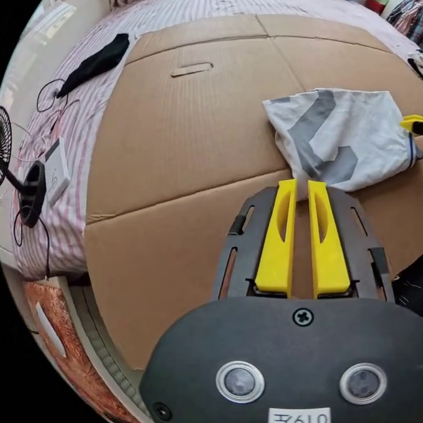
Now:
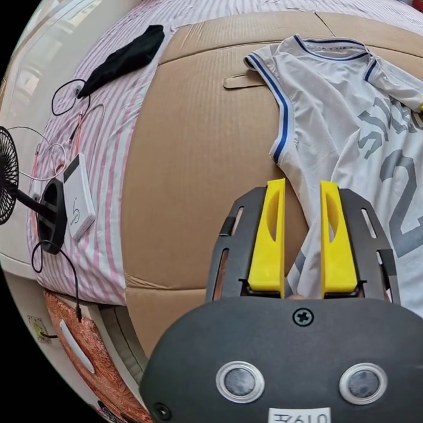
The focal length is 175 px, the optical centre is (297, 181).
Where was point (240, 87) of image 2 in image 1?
[185, 74]
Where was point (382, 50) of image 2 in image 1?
[311, 40]
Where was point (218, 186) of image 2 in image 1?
[162, 137]
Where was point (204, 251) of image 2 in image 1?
[147, 182]
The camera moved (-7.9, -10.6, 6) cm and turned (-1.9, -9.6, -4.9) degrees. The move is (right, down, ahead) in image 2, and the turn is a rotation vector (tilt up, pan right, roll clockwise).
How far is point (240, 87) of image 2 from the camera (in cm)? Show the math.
Same point in image 1: (185, 74)
Lens distortion: too large to triangulate
Estimated depth ≈ 26.8 cm
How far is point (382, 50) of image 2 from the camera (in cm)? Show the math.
Same point in image 1: (311, 40)
Lens distortion: too large to triangulate
Estimated depth ≈ 37.7 cm
